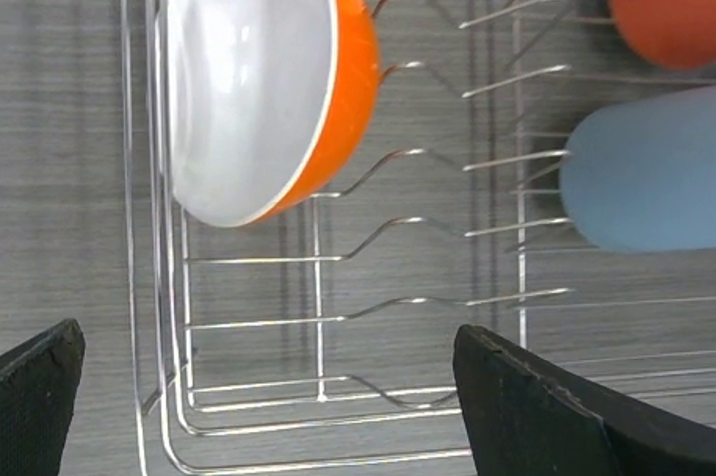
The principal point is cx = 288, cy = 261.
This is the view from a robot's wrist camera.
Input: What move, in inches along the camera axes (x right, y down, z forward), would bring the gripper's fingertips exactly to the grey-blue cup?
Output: (6.5, -2.2, 3.9)
